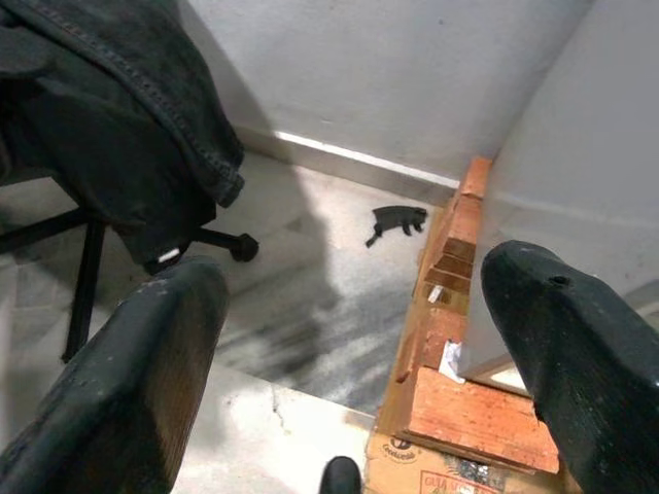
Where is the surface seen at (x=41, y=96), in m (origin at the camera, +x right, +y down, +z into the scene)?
(-0.232, -0.122, 0.332)

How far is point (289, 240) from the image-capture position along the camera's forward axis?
88.3cm

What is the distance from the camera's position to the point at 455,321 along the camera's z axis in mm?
626

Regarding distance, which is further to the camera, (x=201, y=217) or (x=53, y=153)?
(x=201, y=217)

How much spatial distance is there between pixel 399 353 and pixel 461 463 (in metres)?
0.21

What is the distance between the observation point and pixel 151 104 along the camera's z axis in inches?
16.09

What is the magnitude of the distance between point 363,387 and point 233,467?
0.26m

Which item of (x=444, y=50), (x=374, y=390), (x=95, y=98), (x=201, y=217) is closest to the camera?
(x=95, y=98)

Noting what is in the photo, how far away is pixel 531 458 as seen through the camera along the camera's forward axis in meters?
0.55

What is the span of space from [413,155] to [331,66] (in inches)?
9.54

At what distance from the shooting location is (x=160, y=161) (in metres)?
0.43

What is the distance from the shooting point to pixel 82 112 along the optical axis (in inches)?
14.21

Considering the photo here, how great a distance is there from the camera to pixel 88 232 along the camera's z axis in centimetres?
80.5

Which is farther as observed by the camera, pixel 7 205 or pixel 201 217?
pixel 7 205

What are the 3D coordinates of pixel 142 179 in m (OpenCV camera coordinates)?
(-0.189, -0.069, 0.415)

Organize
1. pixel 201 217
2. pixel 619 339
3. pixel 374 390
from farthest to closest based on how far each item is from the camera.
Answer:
pixel 374 390
pixel 201 217
pixel 619 339

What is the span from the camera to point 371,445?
2.339 feet

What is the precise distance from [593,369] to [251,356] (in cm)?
76.5

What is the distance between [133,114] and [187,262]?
37.0 centimetres

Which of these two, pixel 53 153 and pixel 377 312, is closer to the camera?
pixel 53 153

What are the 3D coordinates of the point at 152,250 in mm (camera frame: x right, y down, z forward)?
(-182, 2, 424)

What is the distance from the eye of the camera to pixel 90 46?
0.37 meters

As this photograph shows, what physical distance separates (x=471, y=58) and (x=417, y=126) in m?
0.17
